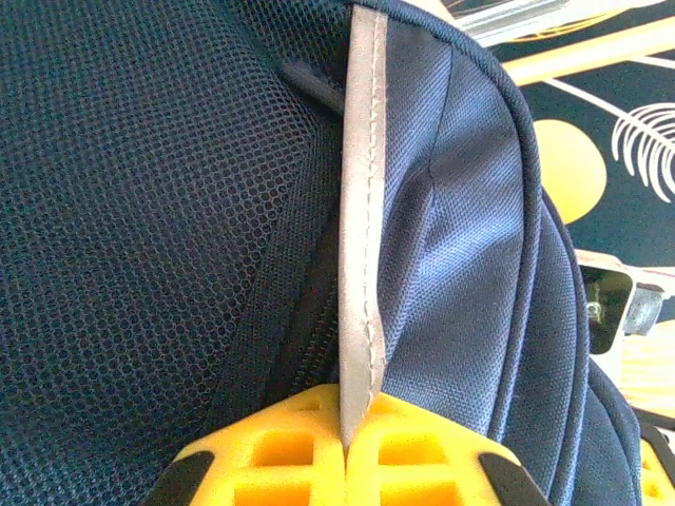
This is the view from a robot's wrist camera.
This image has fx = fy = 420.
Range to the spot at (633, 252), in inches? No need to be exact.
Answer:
25
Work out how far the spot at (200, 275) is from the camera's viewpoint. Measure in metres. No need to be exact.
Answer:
0.10
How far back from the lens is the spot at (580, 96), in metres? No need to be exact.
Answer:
0.64
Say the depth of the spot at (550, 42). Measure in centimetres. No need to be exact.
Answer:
66
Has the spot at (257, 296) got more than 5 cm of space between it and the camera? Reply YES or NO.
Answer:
YES.
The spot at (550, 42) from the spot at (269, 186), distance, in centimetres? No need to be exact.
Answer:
73
